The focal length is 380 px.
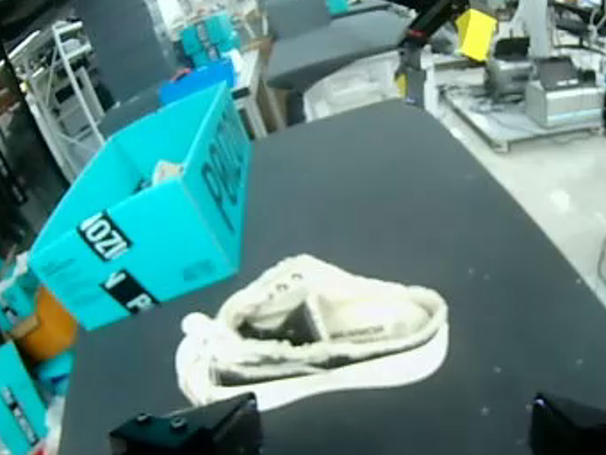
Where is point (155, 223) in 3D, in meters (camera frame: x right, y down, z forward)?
(-0.176, -0.008, 0.424)

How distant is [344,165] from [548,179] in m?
1.392

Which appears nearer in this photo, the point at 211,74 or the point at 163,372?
the point at 163,372

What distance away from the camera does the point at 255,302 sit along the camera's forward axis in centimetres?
32.4

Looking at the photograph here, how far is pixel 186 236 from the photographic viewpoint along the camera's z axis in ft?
1.445

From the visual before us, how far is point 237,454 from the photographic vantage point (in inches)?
3.37

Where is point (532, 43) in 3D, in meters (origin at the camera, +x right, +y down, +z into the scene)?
(1.258, -1.145, 1.739)

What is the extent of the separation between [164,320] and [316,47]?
1.389 metres

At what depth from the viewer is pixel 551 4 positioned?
1.551 m

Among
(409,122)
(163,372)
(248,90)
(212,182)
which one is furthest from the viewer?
(248,90)

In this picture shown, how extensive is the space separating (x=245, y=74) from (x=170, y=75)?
351 millimetres

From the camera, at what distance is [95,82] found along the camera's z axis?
3.375 m

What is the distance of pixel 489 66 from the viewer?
2.093 meters

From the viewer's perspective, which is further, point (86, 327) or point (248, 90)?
point (248, 90)

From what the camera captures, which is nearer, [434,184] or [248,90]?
[434,184]

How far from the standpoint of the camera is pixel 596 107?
1.553m

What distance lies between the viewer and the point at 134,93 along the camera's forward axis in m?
1.549

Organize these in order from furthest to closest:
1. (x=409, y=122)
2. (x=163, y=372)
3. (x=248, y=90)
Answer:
(x=248, y=90) > (x=409, y=122) > (x=163, y=372)

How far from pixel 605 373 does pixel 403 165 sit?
413mm

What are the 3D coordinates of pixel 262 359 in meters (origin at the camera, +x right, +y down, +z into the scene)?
(-0.036, 0.105, 0.292)

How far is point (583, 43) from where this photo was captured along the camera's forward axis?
2204mm

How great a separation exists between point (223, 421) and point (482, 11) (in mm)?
293

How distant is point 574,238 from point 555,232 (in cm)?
8.5
